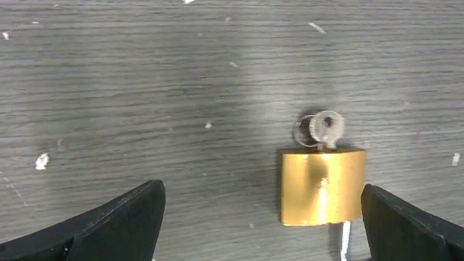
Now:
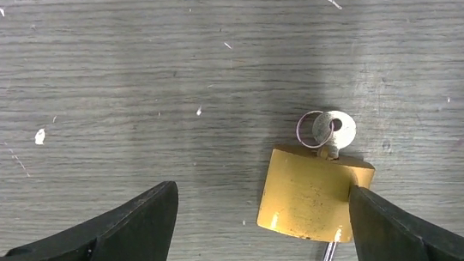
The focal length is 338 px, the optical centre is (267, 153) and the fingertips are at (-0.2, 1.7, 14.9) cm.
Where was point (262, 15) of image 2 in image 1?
[261, 38]
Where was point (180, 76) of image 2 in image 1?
[190, 93]
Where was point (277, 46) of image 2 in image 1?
[275, 64]
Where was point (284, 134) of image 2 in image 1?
[283, 140]
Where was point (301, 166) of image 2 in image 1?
[309, 161]
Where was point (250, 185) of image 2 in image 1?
[255, 190]
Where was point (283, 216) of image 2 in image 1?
[302, 209]
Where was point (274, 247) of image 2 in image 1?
[279, 246]
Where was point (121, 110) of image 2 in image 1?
[132, 128]
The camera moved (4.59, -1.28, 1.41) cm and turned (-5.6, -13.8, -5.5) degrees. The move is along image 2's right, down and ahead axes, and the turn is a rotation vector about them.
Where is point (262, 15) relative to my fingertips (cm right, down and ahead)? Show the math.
In image 1: (261, 38)
Lens distortion: small
Corrected for the turn = (261, 38) rotated by (5.6, 13.8, 5.5) degrees = (359, 0)
Shift in x = 359 − 262 = 97 px
Pixels from centre = 359 − 267 = 92 px
Depth = (focal length × move right − pixels from centre × move ahead) ÷ shift = (338 × 4.59 − 92 × 1.41) ÷ 97 = (1551.42 − 129.72) ÷ 97 = 1421.7 ÷ 97 = 14.7 cm
Right of the camera = (x − centre x) × depth ÷ focal length = (262 − 267) × 14.7 ÷ 338 = -0.2 cm
Down from the camera = (y − centre y) × depth ÷ focal length = (15 − 153) × 14.7 ÷ 338 = -6.0 cm
From the fingertips = (right, down, depth) − fingertips = (-0.2, -6.0, 14.7) − (-0.2, 1.7, 14.9) = (0.0, -7.7, -0.2) cm
Between the fingers? no
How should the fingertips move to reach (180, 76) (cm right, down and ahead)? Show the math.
In image 1: (190, 93)
Lens distortion: small
Corrected for the turn = (190, 93) rotated by (5.6, 13.8, 5.5) degrees = (279, 57)
Shift in x = 279 − 180 = 99 px
Pixels from centre = 279 − 267 = 12 px
Depth = (focal length × move right − pixels from centre × move ahead) ÷ shift = (338 × 4.59 − 12 × 1.41) ÷ 99 = (1551.42 − 16.92) ÷ 99 = 1534.5 ÷ 99 = 15.5 cm
Right of the camera = (x − centre x) × depth ÷ focal length = (180 − 267) × 15.5 ÷ 338 = -4.0 cm
Down from the camera = (y − centre y) × depth ÷ focal length = (76 − 153) × 15.5 ÷ 338 = -3.5 cm
From the fingertips = (right, down, depth) − fingertips = (-4.0, -3.5, 15.5) − (-0.2, 1.7, 14.9) = (-3.8, -5.2, 0.6) cm
Between the fingers? no
